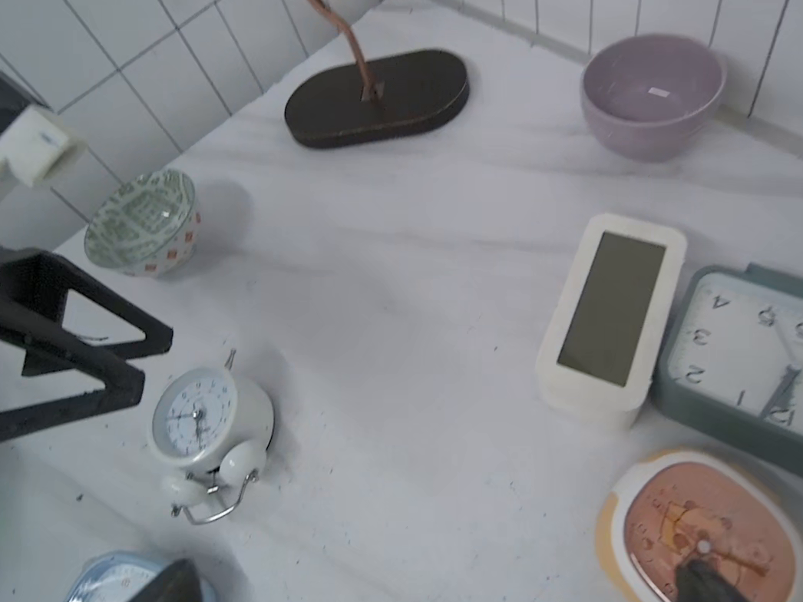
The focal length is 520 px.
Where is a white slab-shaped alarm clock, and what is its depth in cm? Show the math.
Position in the image: (608, 324)
Edges: (578, 417), (643, 221)
Size in the image = sqrt((643 - 578)**2 + (417 - 221)**2) = 206 px
True size ~ 14.5 cm
Distance = focal length * true size / size in the image = 520 * 14.5 / 206 = 36.6 cm
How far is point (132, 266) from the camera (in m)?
0.47
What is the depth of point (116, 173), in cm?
64.7
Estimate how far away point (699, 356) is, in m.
0.34
